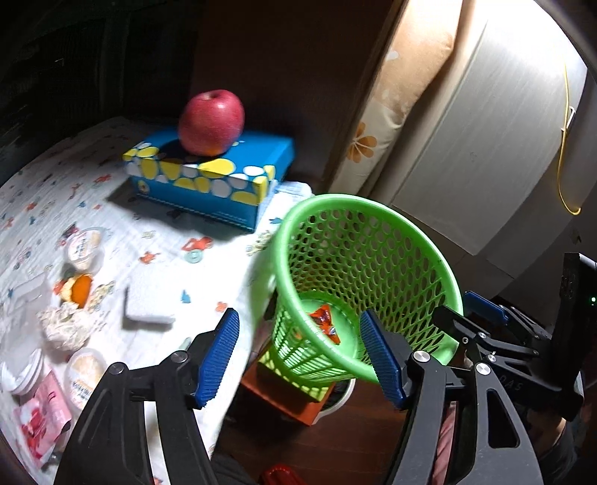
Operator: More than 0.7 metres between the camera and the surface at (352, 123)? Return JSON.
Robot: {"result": false}
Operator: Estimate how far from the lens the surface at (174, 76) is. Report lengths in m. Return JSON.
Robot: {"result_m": 0.409}
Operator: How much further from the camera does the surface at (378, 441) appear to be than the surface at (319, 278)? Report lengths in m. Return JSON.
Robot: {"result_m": 0.158}
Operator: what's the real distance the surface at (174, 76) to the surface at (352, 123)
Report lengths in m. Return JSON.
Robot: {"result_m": 0.504}
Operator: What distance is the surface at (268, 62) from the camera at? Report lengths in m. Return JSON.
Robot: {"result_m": 0.263}
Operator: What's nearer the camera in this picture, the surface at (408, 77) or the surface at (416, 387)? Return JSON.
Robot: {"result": "surface at (416, 387)"}
